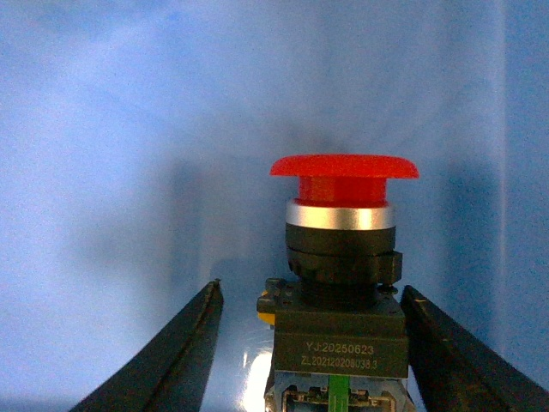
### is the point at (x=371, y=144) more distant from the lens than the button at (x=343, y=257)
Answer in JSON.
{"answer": true}

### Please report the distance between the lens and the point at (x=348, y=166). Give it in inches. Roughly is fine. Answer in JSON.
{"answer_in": 3}

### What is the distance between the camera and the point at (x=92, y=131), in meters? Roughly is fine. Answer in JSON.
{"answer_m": 0.12}

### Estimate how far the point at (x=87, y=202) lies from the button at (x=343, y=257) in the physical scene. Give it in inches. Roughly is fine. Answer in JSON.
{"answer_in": 4}

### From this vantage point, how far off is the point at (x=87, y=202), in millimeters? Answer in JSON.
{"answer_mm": 122}

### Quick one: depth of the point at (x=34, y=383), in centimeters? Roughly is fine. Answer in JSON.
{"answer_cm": 12}

